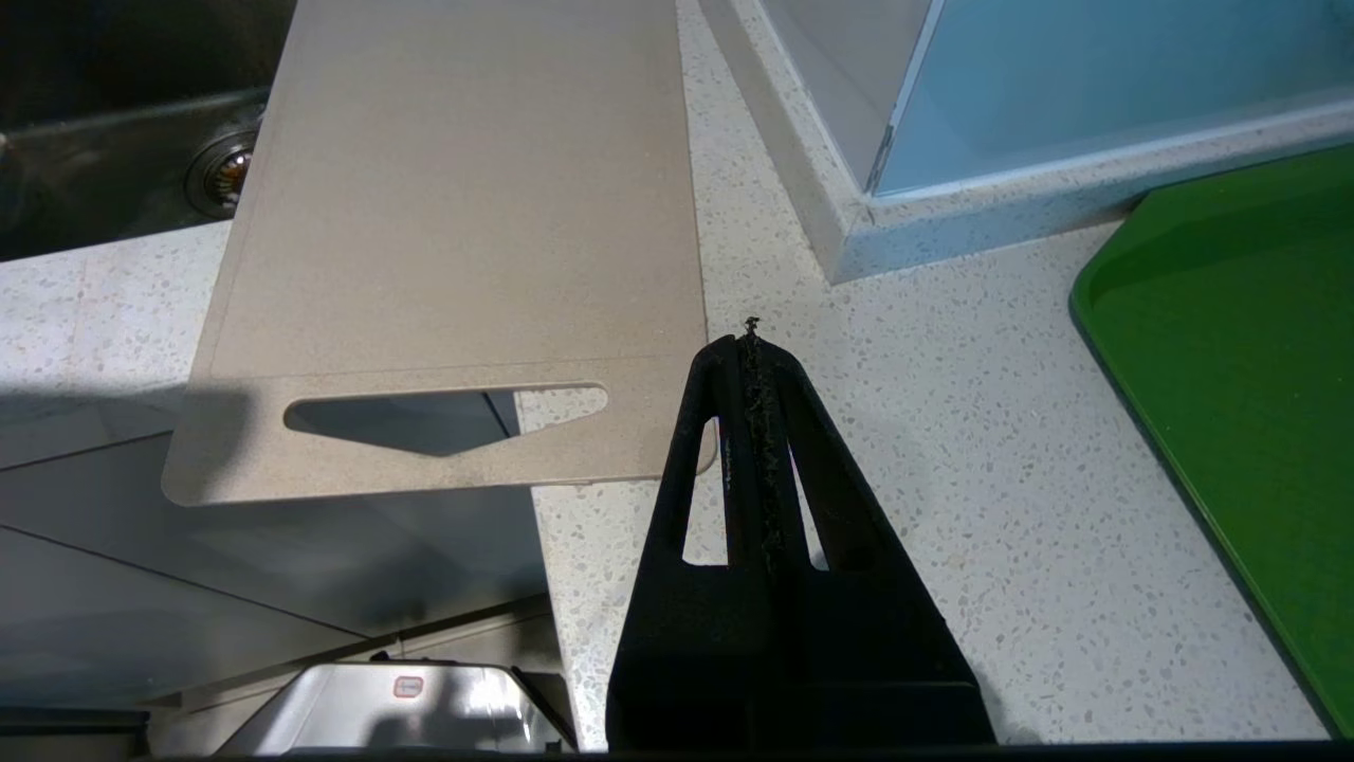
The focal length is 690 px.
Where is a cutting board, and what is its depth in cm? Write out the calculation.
Position in the image: (462, 255)
Edge pixels: (225, 252), (697, 252)
Span in the image = 697 - 225 = 472 px
Actual span ~ 25.6 cm
Depth = focal length * actual span / span in the image = 690 * 25.6 / 472 = 37.4 cm
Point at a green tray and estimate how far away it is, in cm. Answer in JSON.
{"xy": [1214, 287], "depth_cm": 36.9}
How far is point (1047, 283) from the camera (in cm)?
36.7
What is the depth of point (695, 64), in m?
0.440
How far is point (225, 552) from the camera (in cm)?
57.7
